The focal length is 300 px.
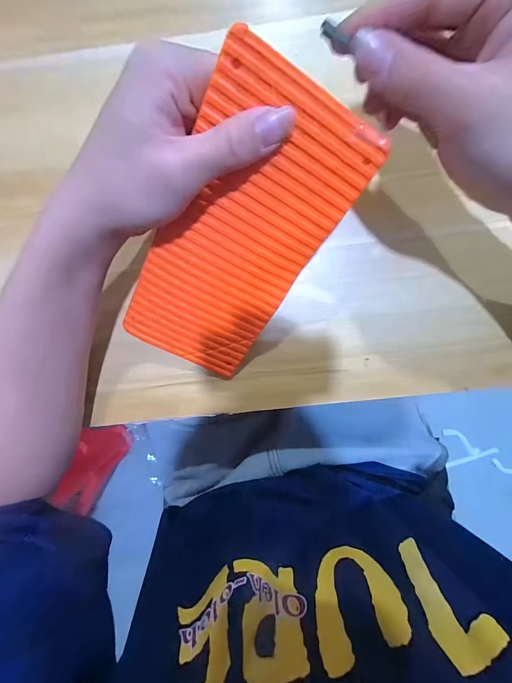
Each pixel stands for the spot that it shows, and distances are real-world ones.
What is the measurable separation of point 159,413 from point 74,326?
10.2cm

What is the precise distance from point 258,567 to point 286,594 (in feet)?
0.095

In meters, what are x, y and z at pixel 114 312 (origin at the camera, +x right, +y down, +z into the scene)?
(-0.122, -0.025, 0.261)

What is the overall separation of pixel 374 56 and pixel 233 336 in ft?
0.593

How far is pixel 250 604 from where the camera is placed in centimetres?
20.1

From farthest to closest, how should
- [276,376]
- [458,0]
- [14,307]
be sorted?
[276,376]
[14,307]
[458,0]

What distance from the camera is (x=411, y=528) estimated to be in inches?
9.98

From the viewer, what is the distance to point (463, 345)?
0.864ft

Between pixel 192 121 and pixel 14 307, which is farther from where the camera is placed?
pixel 14 307

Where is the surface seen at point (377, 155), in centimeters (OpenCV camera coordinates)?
(6.6, -10.2, 16.6)

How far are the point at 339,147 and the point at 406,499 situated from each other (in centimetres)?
30.8

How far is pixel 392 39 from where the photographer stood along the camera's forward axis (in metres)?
0.142

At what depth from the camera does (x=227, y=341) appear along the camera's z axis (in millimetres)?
244

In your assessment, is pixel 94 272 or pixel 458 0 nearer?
pixel 458 0

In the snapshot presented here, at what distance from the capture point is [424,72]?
0.460 feet

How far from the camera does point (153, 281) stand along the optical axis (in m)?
0.218

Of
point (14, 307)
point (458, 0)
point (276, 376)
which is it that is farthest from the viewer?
point (276, 376)

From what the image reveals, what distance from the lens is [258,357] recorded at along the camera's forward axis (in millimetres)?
267

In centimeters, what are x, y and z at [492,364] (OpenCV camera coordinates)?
(20.6, 2.0, 26.4)

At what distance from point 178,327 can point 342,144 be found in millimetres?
162

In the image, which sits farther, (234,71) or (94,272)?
(94,272)

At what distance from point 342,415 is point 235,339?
0.685 ft

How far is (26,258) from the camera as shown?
0.584 ft
